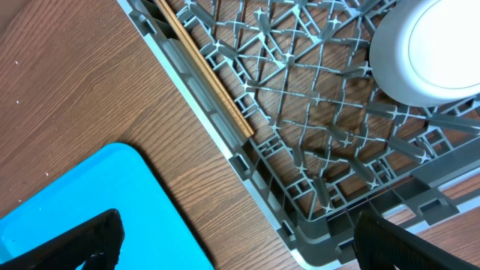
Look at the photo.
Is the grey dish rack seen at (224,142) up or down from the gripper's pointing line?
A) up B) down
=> B
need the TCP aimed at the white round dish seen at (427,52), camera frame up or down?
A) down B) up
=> B
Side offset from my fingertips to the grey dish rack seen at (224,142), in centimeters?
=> 1.5 centimeters left
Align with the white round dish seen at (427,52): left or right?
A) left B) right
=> B
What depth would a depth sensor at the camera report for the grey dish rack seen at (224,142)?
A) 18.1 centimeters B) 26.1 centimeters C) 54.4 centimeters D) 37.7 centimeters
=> B
